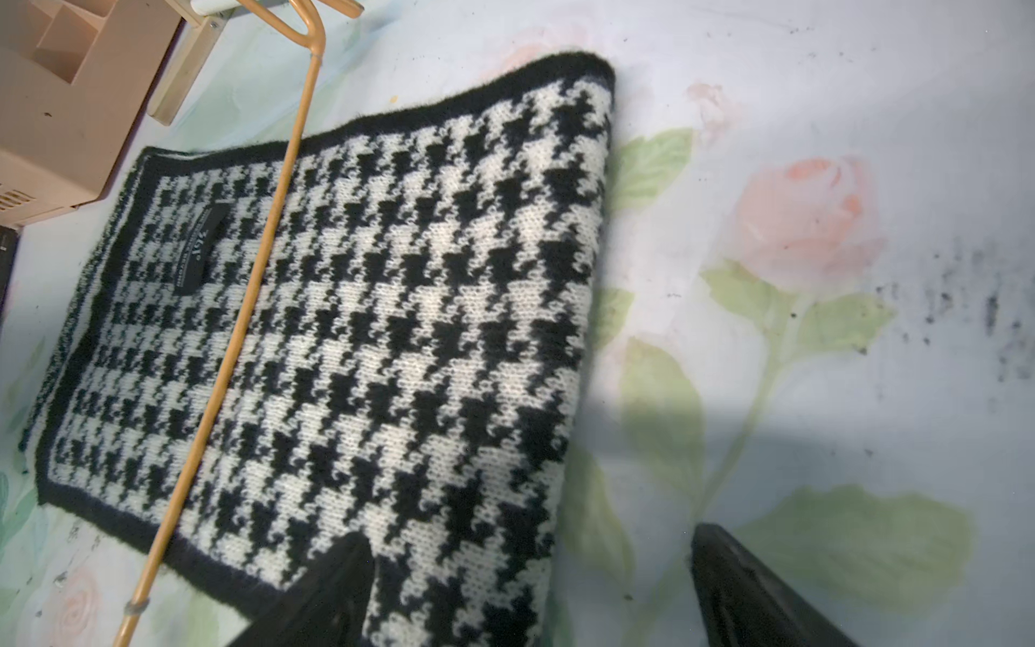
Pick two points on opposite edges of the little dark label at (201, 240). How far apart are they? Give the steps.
Actual size ≈ 5.6 cm
Opposite edges: (181, 294), (216, 203)
Size in pixels = √((216 − 181)² + (294 − 203)²) = 97 px
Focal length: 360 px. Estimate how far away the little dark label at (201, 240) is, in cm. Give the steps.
Depth = focal length × actual size / size in pixels = 360 × 5.6 / 97 = 20.8 cm
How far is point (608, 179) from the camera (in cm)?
15.7
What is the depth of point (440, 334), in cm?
13.9
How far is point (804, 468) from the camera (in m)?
0.105
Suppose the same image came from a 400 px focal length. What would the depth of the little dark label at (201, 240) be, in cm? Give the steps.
Depth = focal length × actual size / size in pixels = 400 × 5.6 / 97 = 23.1 cm
